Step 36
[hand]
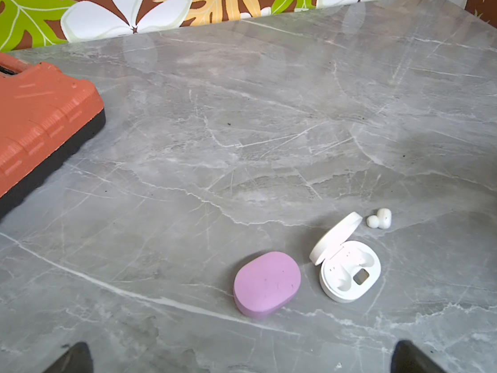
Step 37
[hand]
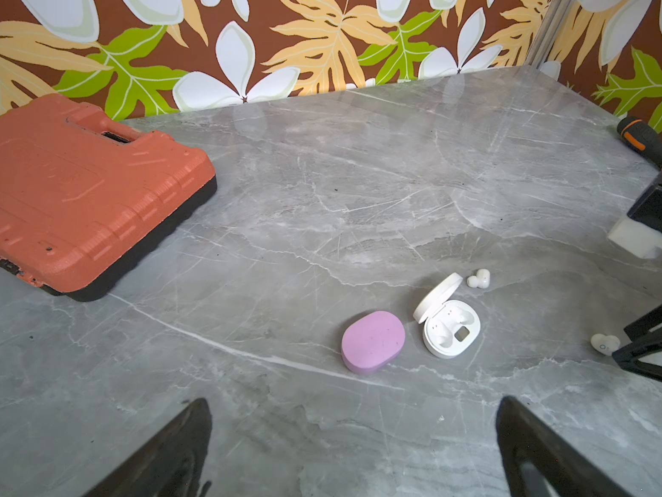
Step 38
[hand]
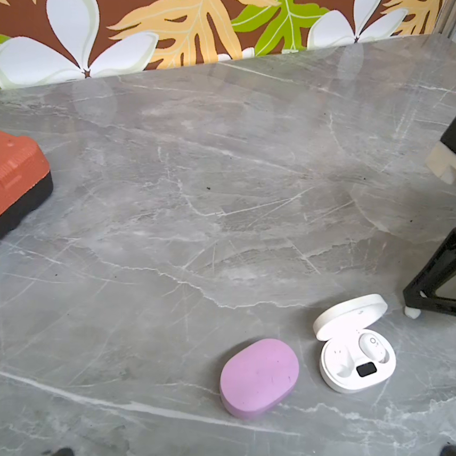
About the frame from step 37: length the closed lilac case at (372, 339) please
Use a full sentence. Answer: The physical length of the closed lilac case at (372, 339) comes to roughly 61 mm.
